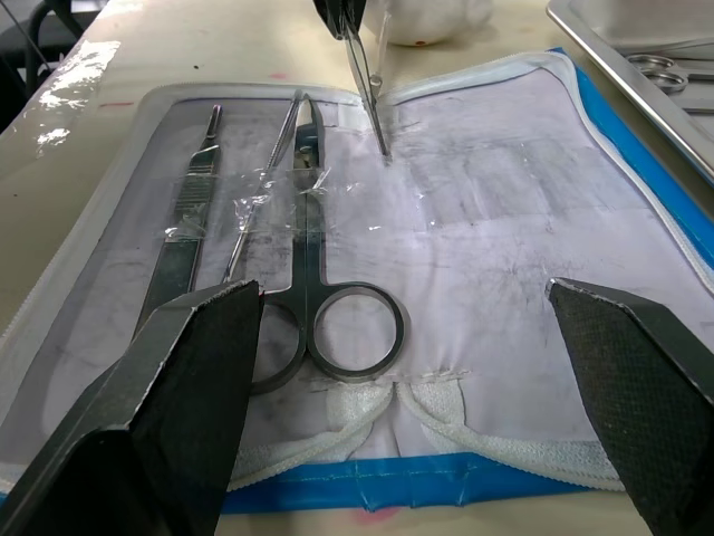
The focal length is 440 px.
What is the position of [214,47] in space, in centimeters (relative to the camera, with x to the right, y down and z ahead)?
(-7.5, -11.3, 22.4)

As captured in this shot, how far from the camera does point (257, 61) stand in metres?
0.207

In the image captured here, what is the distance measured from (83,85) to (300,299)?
17.1 centimetres

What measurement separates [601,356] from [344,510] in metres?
0.054

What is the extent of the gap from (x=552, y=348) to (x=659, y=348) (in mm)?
34

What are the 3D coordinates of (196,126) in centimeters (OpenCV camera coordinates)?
(-5.8, -4.9, 15.5)

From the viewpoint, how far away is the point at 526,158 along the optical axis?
13.6 cm

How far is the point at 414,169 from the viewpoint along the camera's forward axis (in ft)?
0.447

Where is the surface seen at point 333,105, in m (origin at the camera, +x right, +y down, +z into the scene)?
(-0.009, -0.060, 0.163)

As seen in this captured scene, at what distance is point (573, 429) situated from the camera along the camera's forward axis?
0.274 feet

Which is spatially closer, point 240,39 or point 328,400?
point 328,400

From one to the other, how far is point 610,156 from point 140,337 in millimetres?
137

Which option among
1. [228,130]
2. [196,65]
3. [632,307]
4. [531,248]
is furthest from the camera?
[196,65]

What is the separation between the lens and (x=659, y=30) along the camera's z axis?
8.39 inches

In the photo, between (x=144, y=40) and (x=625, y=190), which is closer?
(x=625, y=190)

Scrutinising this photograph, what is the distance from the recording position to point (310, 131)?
148mm

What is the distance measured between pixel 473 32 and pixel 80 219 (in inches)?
8.22

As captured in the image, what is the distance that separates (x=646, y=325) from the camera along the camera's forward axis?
0.064 meters

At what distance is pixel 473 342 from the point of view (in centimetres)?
9.6

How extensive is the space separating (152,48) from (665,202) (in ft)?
0.786

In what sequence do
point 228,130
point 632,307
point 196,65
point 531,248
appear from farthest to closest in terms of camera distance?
point 196,65
point 228,130
point 531,248
point 632,307

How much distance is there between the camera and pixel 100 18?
0.259 metres
